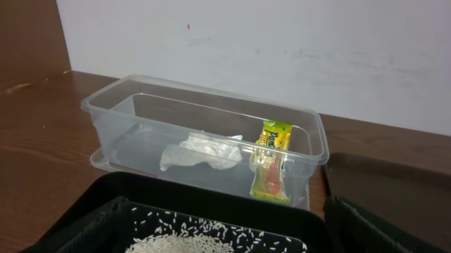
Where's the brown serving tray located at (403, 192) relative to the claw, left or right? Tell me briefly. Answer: That's right.
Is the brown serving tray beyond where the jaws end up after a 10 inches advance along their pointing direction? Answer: no
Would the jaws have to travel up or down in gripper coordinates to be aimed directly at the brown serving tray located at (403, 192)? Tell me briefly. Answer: Move the gripper down.
